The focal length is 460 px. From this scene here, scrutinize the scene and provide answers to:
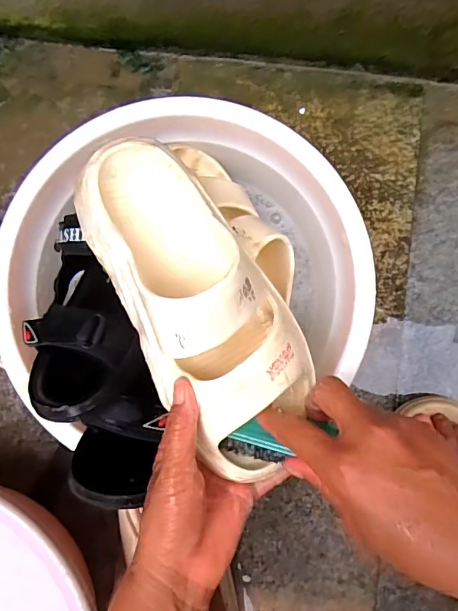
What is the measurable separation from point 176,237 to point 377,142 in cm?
31.7

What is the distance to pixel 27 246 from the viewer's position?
1.465 feet

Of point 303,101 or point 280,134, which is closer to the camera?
point 280,134

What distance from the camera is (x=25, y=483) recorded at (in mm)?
539

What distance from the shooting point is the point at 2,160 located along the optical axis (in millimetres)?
561

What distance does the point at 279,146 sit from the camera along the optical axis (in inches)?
16.92

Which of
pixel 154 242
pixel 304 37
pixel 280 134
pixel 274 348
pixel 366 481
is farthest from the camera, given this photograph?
pixel 304 37

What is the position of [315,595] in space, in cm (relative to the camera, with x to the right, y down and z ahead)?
(9.7, 32.7, 51.9)

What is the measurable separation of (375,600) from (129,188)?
20.18 inches

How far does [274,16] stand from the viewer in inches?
18.32

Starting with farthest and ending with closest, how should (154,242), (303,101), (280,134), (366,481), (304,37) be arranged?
(303,101) → (304,37) → (280,134) → (154,242) → (366,481)

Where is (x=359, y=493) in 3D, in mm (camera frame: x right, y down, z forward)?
(72, 104, 255)

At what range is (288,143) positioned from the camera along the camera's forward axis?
1.407ft

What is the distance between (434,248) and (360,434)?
0.346 metres

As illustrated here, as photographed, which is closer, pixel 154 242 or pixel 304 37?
pixel 154 242

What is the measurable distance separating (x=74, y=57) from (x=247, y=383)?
0.480 m

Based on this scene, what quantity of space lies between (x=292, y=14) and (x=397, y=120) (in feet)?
0.577

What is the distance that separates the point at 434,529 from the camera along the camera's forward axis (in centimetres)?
24.1

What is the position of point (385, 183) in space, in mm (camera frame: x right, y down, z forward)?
(185, -144, 544)

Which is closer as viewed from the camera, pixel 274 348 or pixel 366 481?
pixel 366 481

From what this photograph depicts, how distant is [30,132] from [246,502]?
1.617 feet

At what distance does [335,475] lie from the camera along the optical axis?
0.262 metres

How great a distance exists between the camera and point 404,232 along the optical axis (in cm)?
53.8
